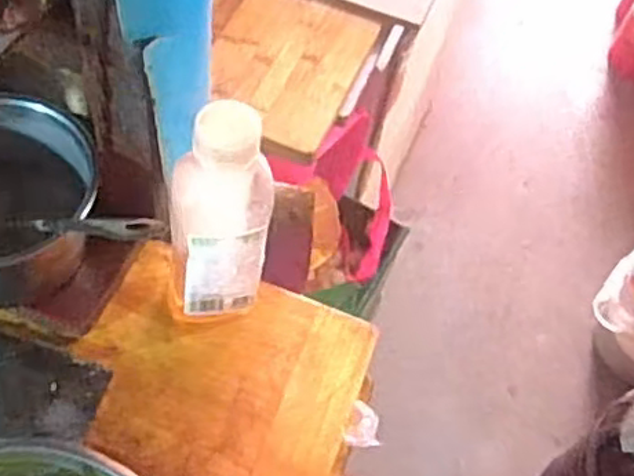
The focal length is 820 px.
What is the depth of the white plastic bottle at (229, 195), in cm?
56.7
